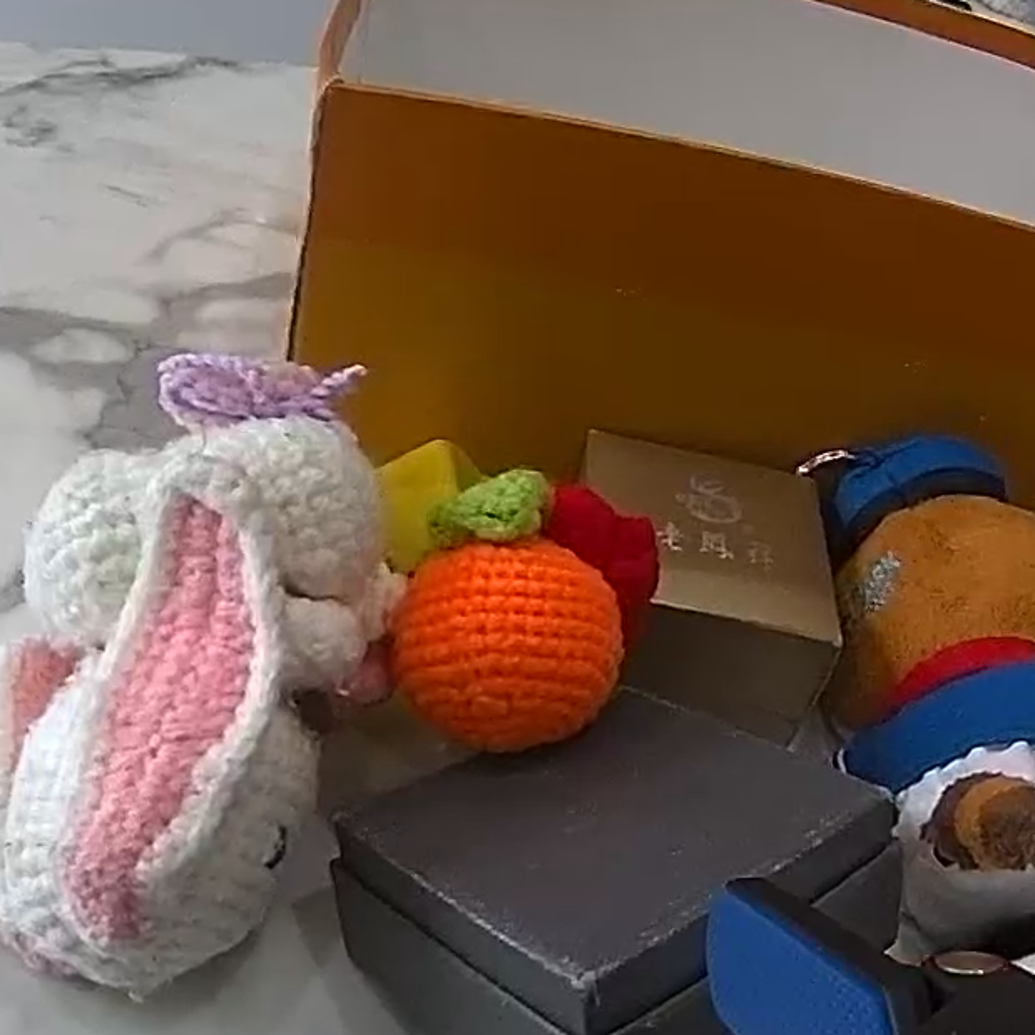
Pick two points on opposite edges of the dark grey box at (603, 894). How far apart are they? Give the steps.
Actual size ≈ 8.3 cm
Endpoints: (412, 1022), (808, 758)
Size in the image = sqrt((808 - 412)^2 + (1022 - 758)^2) = 476 px
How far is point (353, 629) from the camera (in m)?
0.217
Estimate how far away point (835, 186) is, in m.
0.241
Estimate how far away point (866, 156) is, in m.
0.434
